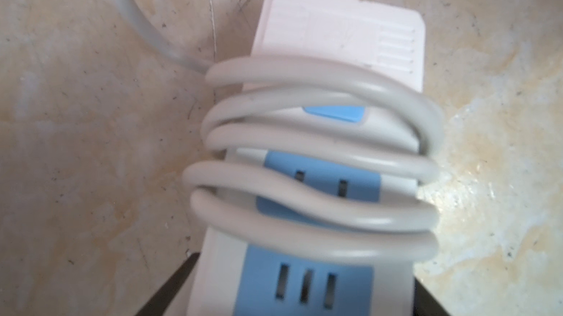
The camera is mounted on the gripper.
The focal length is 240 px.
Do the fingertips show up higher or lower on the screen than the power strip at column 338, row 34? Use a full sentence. The fingertips are lower in the picture.
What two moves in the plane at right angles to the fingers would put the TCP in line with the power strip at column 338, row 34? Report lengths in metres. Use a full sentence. The in-plane displacement between the gripper axis and the power strip at column 338, row 34 amounts to 0.015 m to the right and 0.078 m up.
